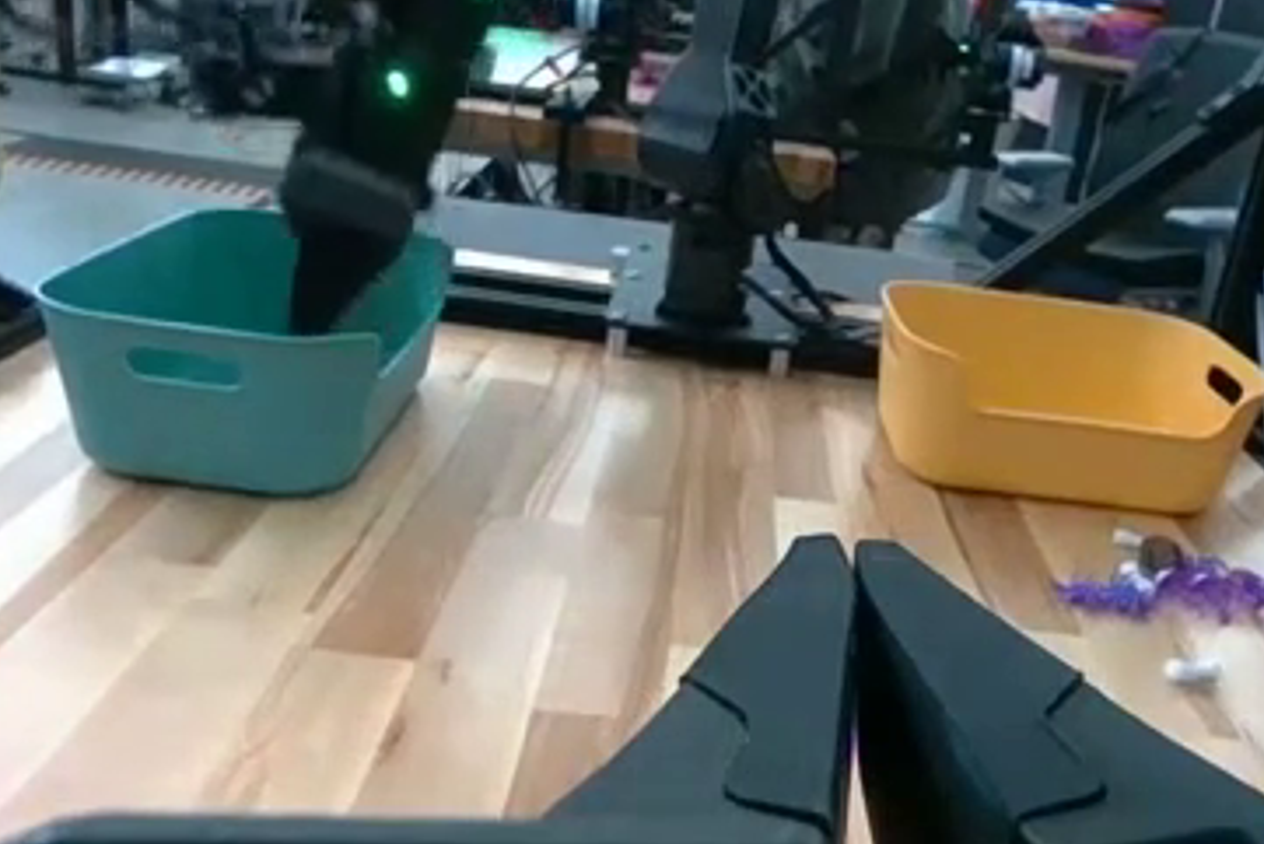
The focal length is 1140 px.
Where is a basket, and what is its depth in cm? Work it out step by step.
Position in the image: (1143, 439)
Edges: (880, 377), (1252, 423)
Size in pixels = sqrt((1252 - 880)^2 + (423 - 377)^2) = 375 px
Real size: about 20.0 cm
Distance from the camera = focal length * real size / size in pixels = 1140 * 20.0 / 375 = 60.8 cm
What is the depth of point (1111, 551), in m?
0.578
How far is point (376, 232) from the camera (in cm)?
50.1
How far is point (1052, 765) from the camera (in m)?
0.064
